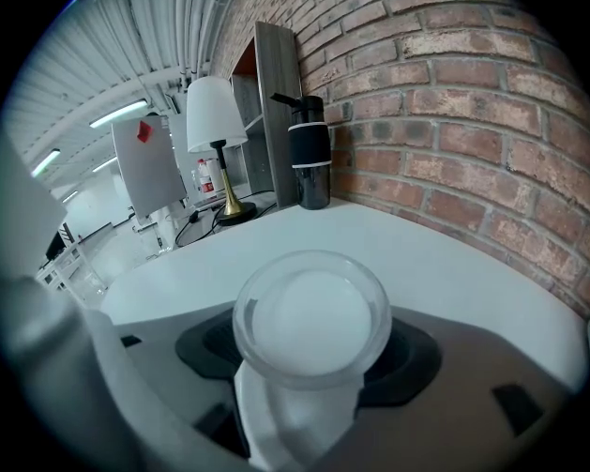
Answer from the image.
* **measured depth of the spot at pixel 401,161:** 21.1 centimetres.
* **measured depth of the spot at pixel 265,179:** 62.2 centimetres.
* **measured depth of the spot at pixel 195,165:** 115.3 centimetres.
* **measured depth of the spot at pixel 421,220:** 22.0 centimetres.
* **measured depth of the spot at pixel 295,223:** 28.8 centimetres.
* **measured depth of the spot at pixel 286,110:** 32.0 centimetres.
